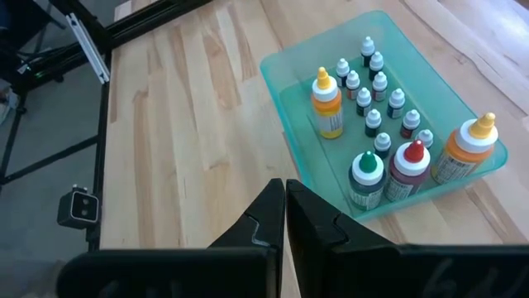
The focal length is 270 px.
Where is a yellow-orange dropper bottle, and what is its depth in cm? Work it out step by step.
Position in the image: (469, 148)
Endpoints: (452, 133), (479, 164)
Size in the image = sqrt((479 - 452)^2 + (164 - 133)^2) = 41 px
Actual size: about 3.5 cm
Depth = focal length * actual size / size in the image = 270 * 3.5 / 41 = 23.0 cm
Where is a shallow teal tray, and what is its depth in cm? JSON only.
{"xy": [322, 156], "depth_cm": 36.6}
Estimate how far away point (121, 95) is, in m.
0.561
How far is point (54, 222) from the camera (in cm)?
159.9
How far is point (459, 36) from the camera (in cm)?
38.7
